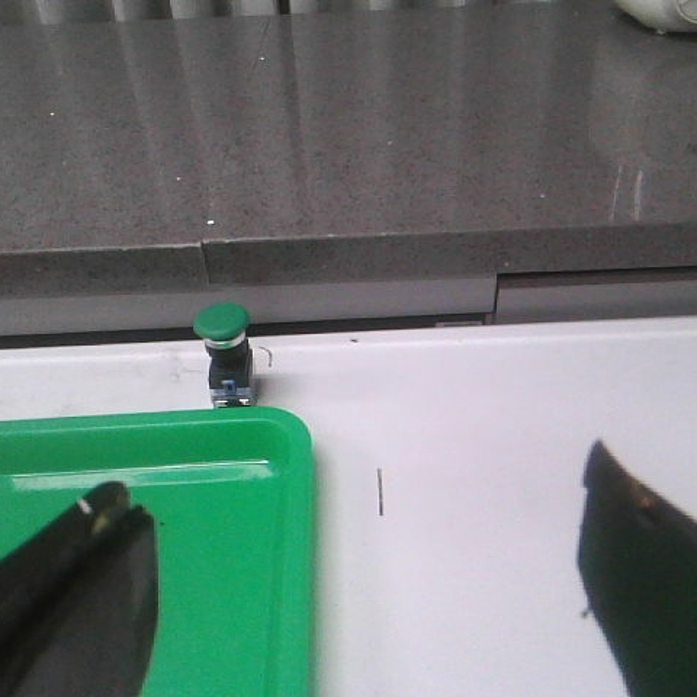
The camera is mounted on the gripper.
I need to move sideways to line up with the green button, and the move is 9 centimetres left.
The distance separating the green tray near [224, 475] from the fingertips is 37 centimetres.
Measured along the approach axis, the fingertips are short of the green button by 36 centimetres.
